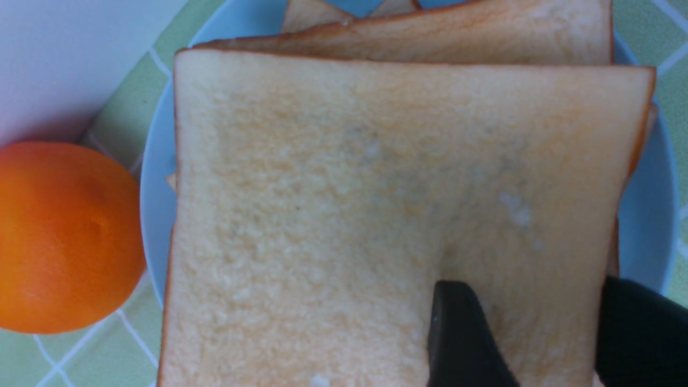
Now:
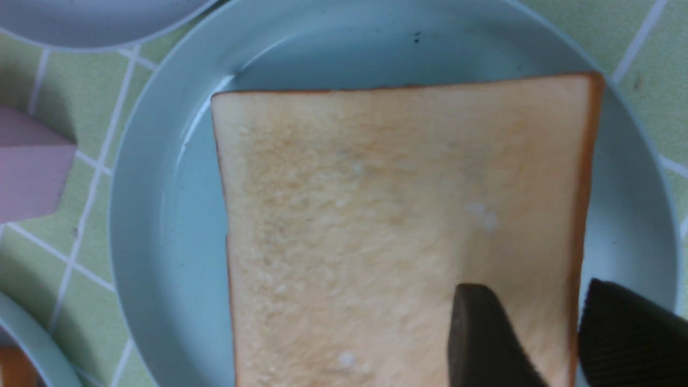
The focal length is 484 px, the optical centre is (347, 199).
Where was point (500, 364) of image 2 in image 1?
on the gripper
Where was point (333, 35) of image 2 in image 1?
out of view
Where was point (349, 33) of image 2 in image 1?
out of view
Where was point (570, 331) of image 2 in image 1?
on the gripper
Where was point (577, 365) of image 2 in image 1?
on the gripper
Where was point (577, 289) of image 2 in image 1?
on the gripper
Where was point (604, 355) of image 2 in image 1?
on the gripper
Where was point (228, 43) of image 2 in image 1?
out of view
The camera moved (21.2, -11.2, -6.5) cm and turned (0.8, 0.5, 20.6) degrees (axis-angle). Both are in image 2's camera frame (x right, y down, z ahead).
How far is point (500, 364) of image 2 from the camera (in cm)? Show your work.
In image 1: it moves with the camera, so can't triangulate
Depth ~ 8.8 cm
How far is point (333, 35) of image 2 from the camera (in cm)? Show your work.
In image 1: out of view, so can't triangulate
Depth ~ 16.8 cm
